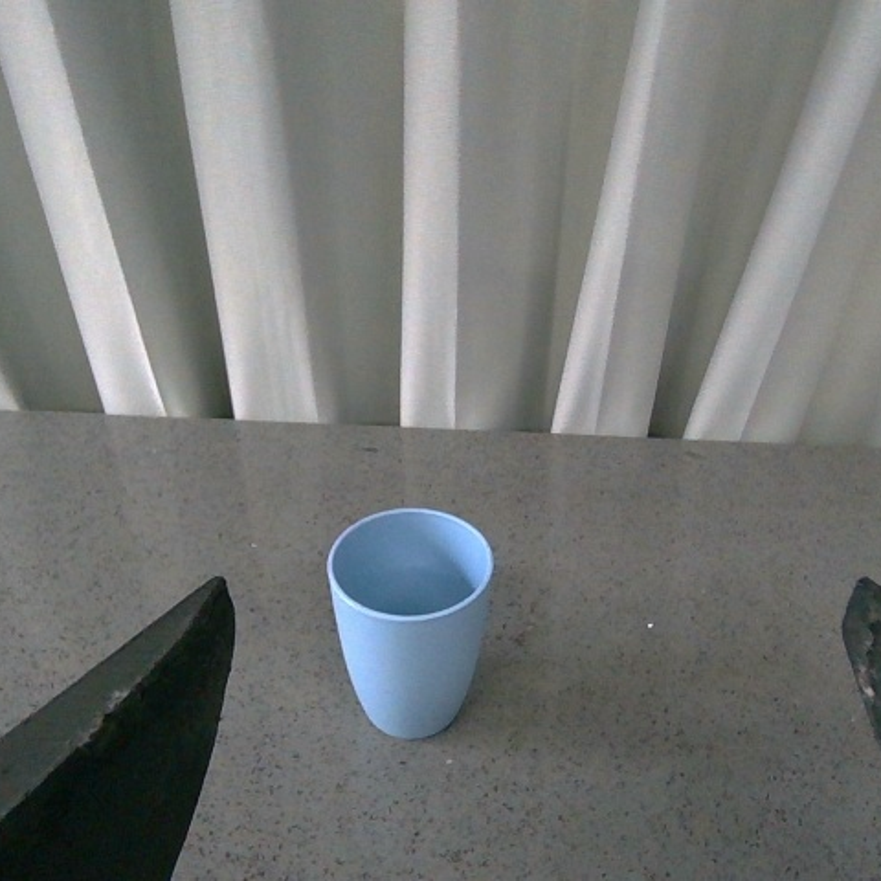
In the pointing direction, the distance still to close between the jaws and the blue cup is 6.1 inches.
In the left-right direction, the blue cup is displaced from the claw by 1.2 inches to the left.
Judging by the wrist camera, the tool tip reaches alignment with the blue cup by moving down.
